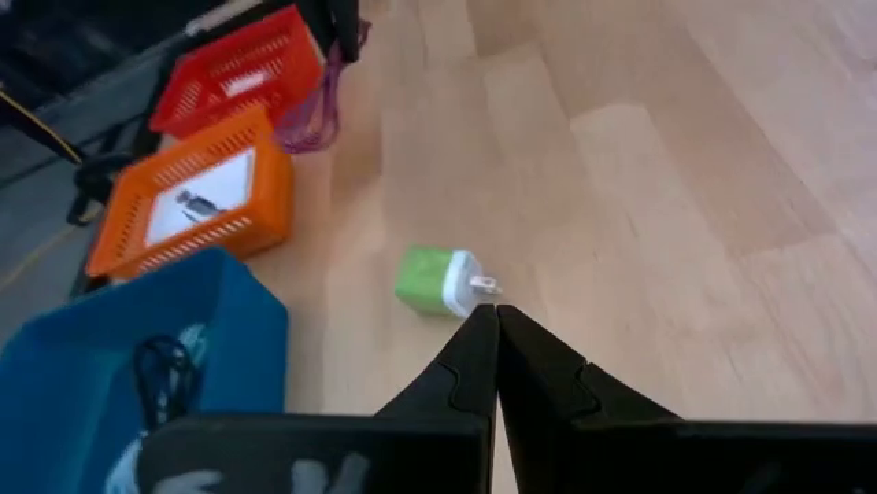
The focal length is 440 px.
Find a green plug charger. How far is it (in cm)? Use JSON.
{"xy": [443, 283], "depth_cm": 23.7}
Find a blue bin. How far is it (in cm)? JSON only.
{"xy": [71, 419], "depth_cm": 31.6}
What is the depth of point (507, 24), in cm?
38.4
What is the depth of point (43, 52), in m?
3.136
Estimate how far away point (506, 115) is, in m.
0.328
